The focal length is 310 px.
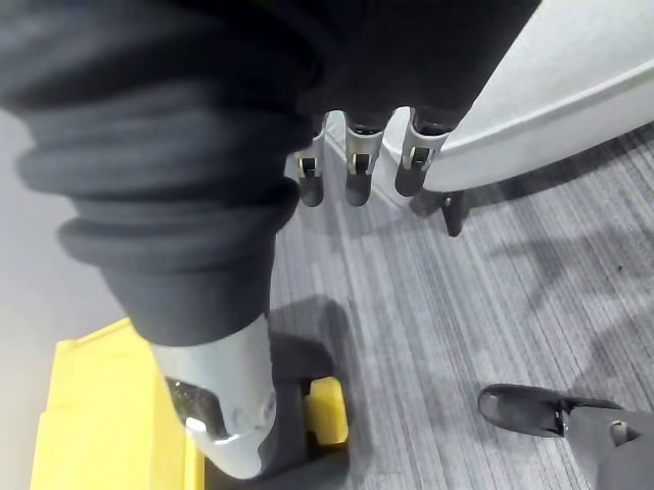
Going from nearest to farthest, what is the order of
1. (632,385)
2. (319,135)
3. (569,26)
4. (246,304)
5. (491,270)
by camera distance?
(246,304)
(319,135)
(569,26)
(632,385)
(491,270)

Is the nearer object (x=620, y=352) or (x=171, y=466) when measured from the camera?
(x=171, y=466)

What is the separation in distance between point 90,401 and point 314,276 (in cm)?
52.8

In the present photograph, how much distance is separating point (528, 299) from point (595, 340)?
0.107 meters

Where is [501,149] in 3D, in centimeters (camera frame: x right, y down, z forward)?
(18.8, -11.1, 32.4)

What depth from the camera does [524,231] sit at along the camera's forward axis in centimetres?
59.1

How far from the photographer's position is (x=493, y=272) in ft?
1.965

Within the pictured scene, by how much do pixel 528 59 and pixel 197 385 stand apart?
0.369 meters

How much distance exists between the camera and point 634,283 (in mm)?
488

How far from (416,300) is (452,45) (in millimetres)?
629

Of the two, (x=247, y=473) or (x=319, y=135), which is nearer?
(x=247, y=473)

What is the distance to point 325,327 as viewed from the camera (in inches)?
29.87

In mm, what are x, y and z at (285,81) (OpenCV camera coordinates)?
(-6, -30, 53)

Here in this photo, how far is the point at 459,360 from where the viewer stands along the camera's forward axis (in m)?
0.582

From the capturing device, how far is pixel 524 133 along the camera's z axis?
303mm

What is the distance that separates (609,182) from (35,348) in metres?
1.023

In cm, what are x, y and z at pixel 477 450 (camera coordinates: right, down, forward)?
(26.8, 33.3, 52.8)

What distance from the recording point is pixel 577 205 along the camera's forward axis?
56.0 cm

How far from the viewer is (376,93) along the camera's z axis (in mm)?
86

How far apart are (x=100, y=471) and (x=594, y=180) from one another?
86.2cm

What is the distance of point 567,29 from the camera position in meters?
0.267

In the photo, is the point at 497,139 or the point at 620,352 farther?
the point at 620,352

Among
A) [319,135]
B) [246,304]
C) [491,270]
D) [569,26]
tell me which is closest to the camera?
[246,304]
